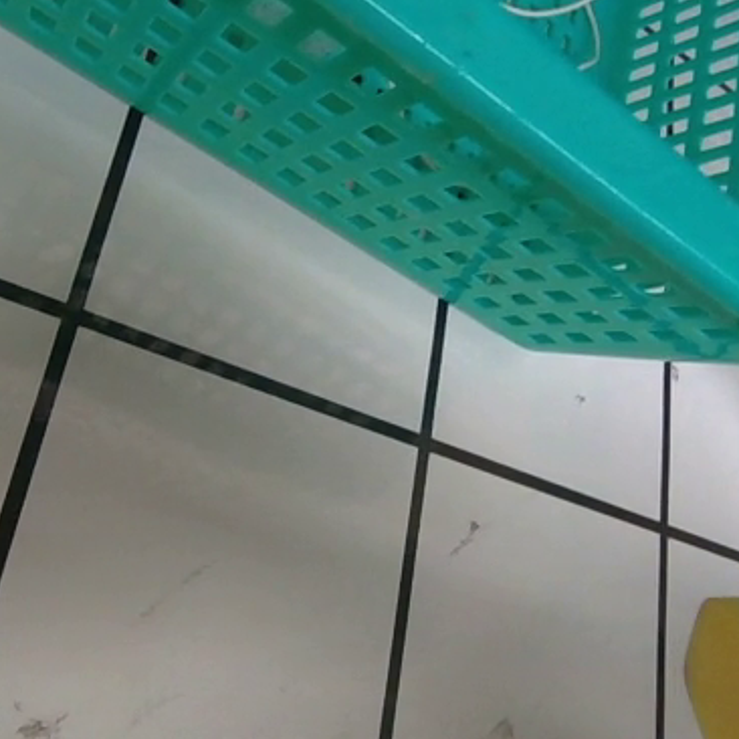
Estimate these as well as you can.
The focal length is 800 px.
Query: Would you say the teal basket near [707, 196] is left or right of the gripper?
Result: Right.
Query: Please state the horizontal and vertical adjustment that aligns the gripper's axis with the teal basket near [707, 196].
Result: Right: 6.1 cm, then up: 3.9 cm.
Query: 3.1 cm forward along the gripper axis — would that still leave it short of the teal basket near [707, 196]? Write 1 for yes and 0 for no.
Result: 1
